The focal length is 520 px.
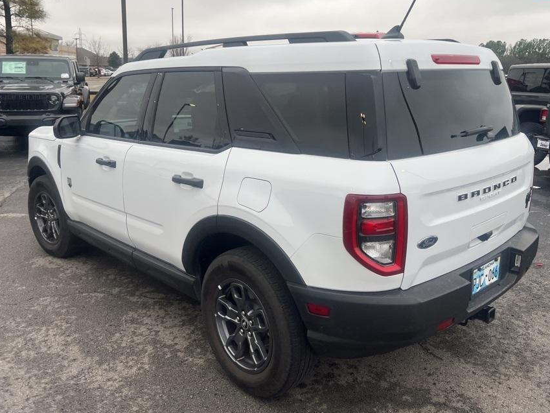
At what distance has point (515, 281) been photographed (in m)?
2.98

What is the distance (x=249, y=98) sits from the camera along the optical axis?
271 centimetres

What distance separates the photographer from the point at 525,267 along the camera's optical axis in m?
3.01

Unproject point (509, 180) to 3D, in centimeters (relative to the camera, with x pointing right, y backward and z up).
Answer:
(130, -283, 14)

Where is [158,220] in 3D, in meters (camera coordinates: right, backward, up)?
(-0.72, -3.23, -0.08)

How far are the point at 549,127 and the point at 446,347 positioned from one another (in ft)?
17.3

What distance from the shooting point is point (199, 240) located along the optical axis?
114 inches

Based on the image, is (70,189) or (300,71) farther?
(70,189)

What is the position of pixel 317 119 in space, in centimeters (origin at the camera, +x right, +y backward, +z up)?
(20, -240, 41)

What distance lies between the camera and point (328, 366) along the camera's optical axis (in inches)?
122

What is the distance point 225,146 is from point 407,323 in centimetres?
130

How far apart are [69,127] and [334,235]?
271cm

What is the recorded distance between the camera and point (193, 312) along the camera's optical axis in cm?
382

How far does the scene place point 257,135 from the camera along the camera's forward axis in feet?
8.68

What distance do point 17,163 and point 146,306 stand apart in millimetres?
6896

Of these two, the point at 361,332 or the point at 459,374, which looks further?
the point at 459,374

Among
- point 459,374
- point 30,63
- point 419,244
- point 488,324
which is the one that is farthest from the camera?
point 30,63

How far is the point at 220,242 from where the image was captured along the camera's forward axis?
116 inches

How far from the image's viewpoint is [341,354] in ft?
8.06

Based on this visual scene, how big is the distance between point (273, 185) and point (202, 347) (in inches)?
55.4

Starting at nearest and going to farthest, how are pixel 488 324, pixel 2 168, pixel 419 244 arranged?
pixel 419 244 < pixel 488 324 < pixel 2 168

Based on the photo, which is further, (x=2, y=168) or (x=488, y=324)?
(x=2, y=168)

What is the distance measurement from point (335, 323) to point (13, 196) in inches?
243
